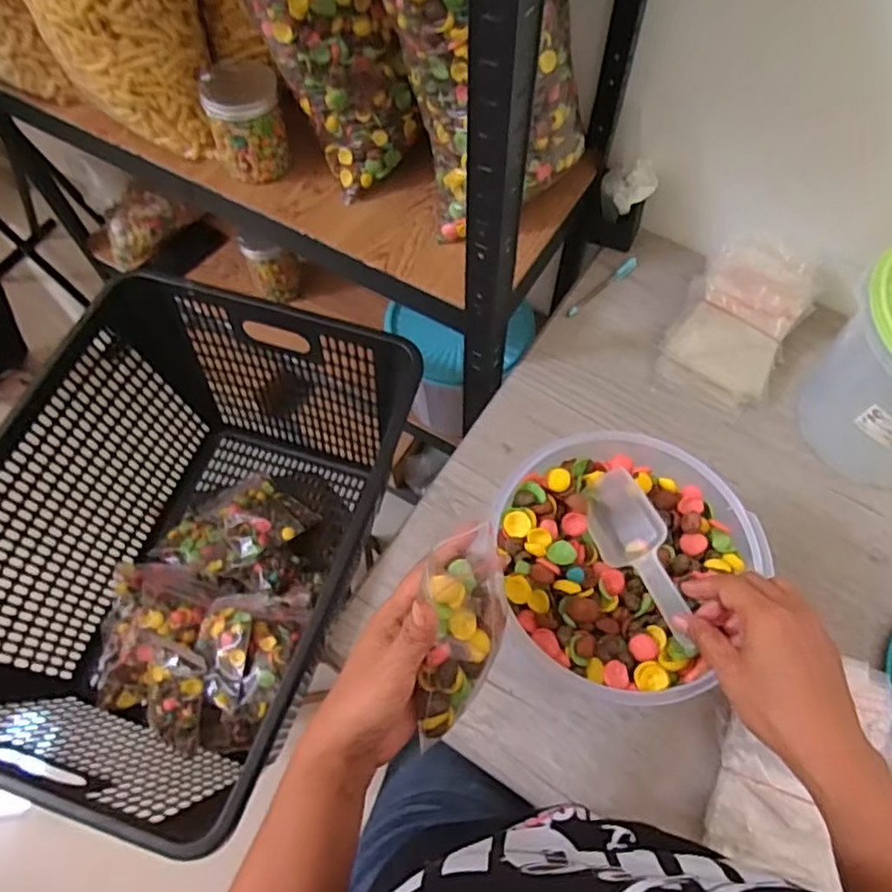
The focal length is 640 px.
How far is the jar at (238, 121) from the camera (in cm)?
76.6
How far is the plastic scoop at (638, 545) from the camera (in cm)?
50.5
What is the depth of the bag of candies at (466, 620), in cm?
40.6
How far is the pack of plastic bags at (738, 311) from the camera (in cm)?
75.5
